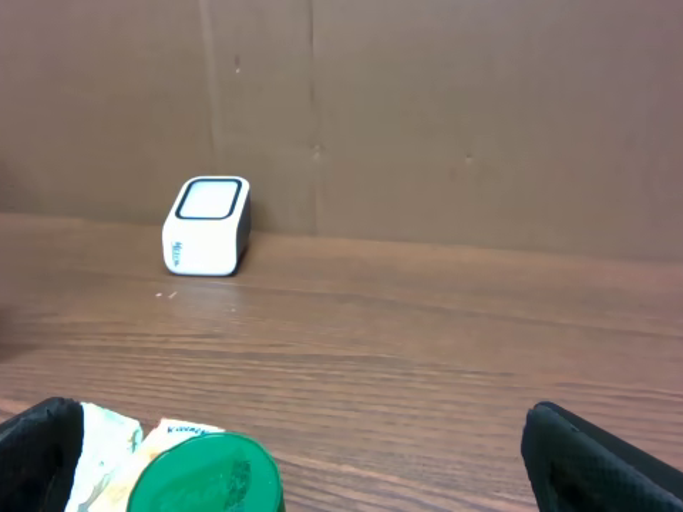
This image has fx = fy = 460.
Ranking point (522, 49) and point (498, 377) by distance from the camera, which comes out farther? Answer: point (522, 49)
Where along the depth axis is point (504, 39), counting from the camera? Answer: roughly 51 cm
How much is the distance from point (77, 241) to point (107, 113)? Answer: roughly 19 cm
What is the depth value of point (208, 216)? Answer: roughly 54 cm
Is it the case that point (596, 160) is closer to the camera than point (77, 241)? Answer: yes
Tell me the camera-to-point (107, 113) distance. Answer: roughly 65 cm
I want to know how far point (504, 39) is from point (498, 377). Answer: roughly 36 cm
